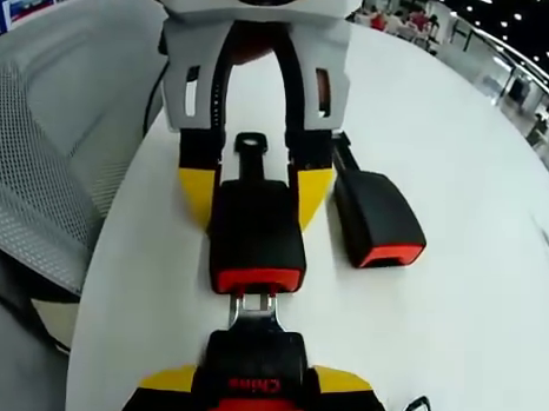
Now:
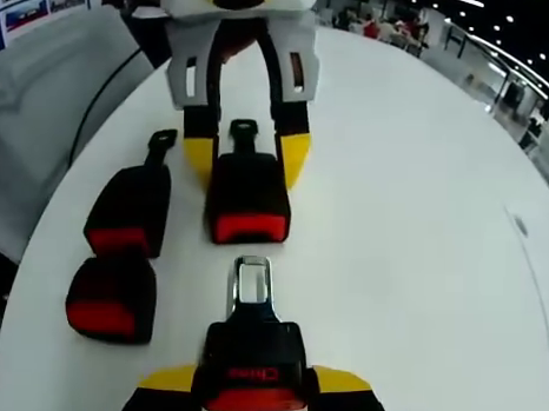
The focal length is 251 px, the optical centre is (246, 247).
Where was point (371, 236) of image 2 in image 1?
[456, 255]
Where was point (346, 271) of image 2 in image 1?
[446, 290]
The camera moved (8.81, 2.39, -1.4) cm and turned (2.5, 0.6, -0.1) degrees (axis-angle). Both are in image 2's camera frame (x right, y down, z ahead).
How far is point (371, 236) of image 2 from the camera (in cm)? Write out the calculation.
Same point in image 1: (456, 255)
Lens distortion: too large to triangulate
Depth ≈ 18.1 cm
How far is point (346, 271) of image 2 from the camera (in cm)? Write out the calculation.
Same point in image 1: (446, 290)
Lens distortion: too large to triangulate
Depth ≈ 16.4 cm
